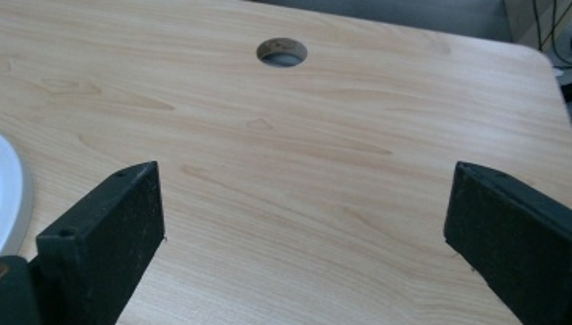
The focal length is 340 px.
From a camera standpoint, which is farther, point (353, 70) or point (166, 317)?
point (353, 70)

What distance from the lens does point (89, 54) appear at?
12.59 inches

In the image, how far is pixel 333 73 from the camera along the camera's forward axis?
311 mm

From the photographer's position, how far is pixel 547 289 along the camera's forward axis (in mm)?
68

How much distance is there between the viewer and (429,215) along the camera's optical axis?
0.734 feet

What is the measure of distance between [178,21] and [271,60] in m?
0.121

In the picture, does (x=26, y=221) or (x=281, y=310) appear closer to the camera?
(x=281, y=310)

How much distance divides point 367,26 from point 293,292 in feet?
0.949

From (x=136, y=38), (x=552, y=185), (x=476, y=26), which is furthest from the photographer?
(x=476, y=26)

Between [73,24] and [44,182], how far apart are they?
0.213 metres

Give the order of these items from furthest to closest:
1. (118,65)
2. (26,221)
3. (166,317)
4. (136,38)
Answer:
(136,38) → (118,65) → (26,221) → (166,317)

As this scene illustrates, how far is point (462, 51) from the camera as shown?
13.31 inches

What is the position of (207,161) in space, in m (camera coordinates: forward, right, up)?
(0.244, -0.057, 0.001)

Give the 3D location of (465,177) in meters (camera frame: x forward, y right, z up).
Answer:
(0.090, 0.046, -0.004)

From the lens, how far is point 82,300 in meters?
0.061

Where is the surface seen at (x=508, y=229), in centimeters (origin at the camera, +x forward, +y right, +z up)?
(7.7, 4.9, -1.5)

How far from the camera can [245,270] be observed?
0.196 meters

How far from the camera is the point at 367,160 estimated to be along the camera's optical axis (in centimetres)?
25.0

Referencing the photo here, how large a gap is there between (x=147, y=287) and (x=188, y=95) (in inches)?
6.35

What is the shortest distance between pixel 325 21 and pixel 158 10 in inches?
7.33

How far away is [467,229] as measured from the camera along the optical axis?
0.091 meters

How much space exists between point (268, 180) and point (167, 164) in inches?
2.89

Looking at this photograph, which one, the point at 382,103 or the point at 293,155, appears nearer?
the point at 293,155
